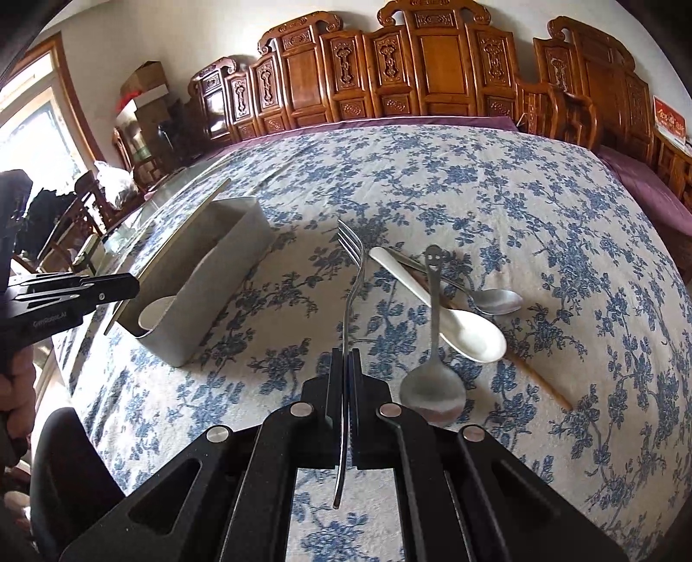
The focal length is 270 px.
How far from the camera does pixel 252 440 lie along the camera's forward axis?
0.07 m

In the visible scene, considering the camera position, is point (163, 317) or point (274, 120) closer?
point (163, 317)

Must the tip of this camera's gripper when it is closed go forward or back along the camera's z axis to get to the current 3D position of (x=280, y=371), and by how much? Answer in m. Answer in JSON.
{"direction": "forward", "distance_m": 0.067}

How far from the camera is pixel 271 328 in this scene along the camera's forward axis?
226 millimetres

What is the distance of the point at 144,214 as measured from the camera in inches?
24.53

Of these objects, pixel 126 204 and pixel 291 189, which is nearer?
pixel 291 189

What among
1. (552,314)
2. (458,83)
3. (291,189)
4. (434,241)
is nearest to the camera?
(552,314)

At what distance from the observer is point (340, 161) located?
1.459 ft

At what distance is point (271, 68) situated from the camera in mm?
1067

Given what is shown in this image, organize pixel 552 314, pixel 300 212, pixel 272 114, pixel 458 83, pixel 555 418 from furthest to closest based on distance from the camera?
1. pixel 272 114
2. pixel 458 83
3. pixel 300 212
4. pixel 552 314
5. pixel 555 418

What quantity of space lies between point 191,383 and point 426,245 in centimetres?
26.0

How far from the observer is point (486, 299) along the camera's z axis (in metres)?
0.19

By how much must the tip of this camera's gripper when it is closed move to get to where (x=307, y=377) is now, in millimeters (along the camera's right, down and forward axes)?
(-28, 26, 60)

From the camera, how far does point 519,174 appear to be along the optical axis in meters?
0.31

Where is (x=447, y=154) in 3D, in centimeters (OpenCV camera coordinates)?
(17.8, -23.6, 38.9)

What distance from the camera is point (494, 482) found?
46mm

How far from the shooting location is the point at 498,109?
81.9 centimetres

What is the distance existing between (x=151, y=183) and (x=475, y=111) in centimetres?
196.3

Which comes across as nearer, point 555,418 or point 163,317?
point 555,418

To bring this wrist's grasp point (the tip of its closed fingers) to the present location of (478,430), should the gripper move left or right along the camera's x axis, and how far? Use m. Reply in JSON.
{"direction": "right", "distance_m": 0.041}

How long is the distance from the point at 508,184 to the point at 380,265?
238mm

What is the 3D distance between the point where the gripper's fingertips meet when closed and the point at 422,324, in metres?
0.09

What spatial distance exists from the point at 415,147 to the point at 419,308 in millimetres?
369

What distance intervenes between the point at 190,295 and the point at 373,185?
0.28 m

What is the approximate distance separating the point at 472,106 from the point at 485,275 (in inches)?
44.42

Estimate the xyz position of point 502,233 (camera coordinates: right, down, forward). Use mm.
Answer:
(166, -61, 240)

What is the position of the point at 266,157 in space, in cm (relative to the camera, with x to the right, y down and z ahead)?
(-19.7, -33.9, 59.0)
